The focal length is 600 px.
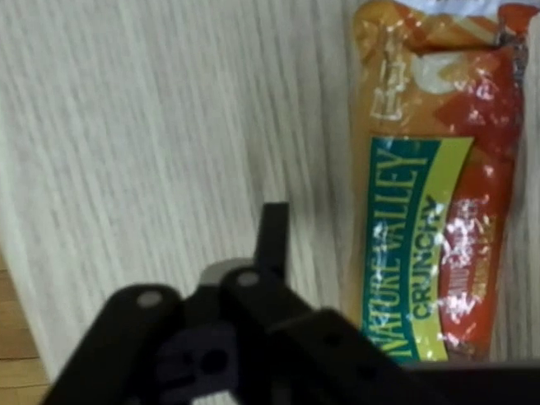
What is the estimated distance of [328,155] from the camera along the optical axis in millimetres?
171

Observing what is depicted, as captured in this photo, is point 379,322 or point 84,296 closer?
point 379,322

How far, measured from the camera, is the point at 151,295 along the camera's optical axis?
0.383 ft

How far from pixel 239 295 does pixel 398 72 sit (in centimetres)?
6.5

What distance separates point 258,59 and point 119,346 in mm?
88

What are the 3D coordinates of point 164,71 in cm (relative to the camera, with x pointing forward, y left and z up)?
(16.3, 2.9, 3.6)

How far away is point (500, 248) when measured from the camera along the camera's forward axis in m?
0.156

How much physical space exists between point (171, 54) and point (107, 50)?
1.7 centimetres

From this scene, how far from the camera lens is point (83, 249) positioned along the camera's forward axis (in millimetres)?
186

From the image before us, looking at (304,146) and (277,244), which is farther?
(304,146)

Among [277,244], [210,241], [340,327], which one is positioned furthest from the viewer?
[210,241]

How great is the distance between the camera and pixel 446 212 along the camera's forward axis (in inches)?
5.84

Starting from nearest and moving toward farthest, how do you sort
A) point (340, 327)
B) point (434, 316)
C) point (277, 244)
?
1. point (340, 327)
2. point (277, 244)
3. point (434, 316)

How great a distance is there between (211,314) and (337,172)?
6.9 cm

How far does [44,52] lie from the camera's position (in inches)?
6.38

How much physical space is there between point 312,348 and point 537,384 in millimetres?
34

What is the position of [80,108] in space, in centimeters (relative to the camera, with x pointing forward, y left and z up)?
(16.8, 5.2, 2.6)

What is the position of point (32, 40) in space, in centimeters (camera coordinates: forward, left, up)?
(16.1, 6.3, 4.3)

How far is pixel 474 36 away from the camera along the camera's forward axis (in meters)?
0.138

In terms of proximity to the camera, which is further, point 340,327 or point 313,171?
point 313,171

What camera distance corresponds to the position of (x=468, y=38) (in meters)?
0.138

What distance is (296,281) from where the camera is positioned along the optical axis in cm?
18.7
